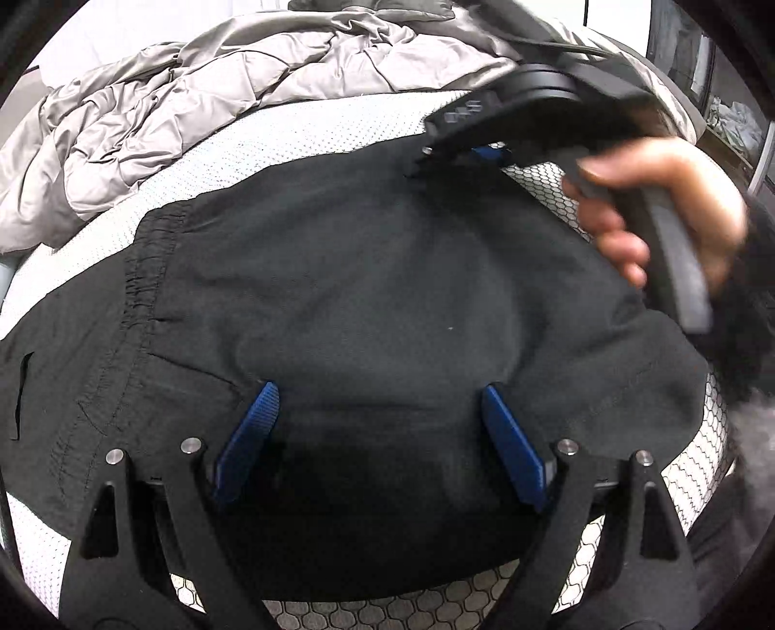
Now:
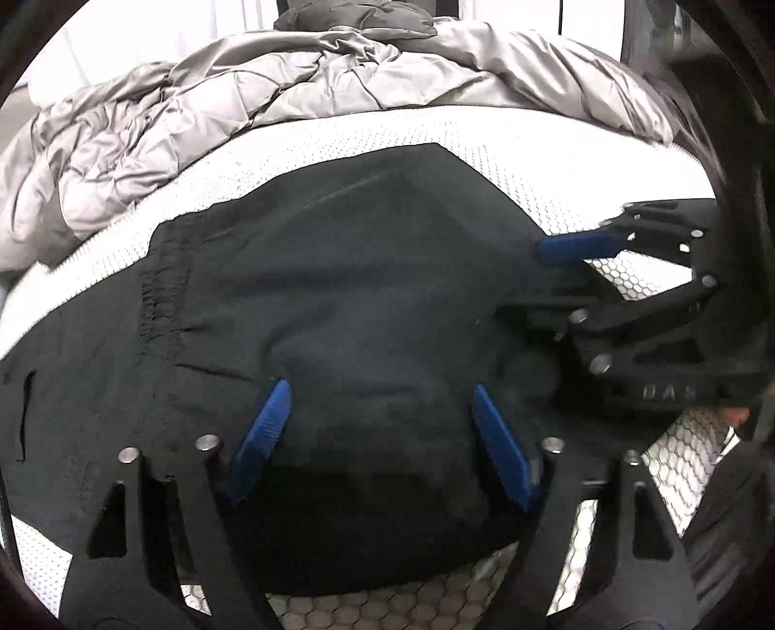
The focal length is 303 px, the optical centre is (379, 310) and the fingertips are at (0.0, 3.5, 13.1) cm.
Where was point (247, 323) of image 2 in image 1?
[225, 317]
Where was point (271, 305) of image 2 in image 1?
[252, 299]
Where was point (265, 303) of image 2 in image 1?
[245, 296]
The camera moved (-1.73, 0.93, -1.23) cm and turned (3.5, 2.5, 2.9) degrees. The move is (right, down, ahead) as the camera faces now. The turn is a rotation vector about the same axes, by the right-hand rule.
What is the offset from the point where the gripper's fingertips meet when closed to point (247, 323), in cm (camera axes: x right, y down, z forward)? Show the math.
Same point in image 1: (225, 317)
Lens distortion: too large to triangulate
Depth ≈ 14.5 cm
Right of the camera ≈ -6.8 cm
Down from the camera ≈ 0.7 cm
Offset = (right, down, depth) − fingertips = (-6.8, 0.7, 14.5) − (0.0, 3.5, 13.1) = (-6.8, -2.8, 1.4) cm
Is that point where the fingertips would close? no
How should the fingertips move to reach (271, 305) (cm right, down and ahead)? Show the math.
Same point in image 1: (252, 299)
Lens distortion: too large to triangulate
Depth ≈ 14.9 cm
Right of the camera ≈ -5.5 cm
Down from the camera ≈ -0.2 cm
Offset = (right, down, depth) − fingertips = (-5.5, -0.2, 14.9) − (0.0, 3.5, 13.1) = (-5.5, -3.7, 1.8) cm
Is that point where the fingertips would close? no
